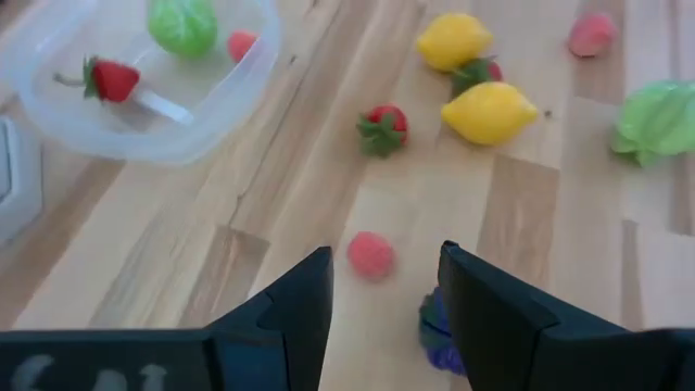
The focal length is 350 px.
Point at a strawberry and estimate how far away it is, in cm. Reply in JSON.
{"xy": [382, 125], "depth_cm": 23.8}
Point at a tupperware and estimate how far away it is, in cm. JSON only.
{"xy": [76, 30], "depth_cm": 27.7}
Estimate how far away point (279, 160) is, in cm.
26.3
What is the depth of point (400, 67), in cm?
29.9
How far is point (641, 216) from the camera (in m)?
0.237
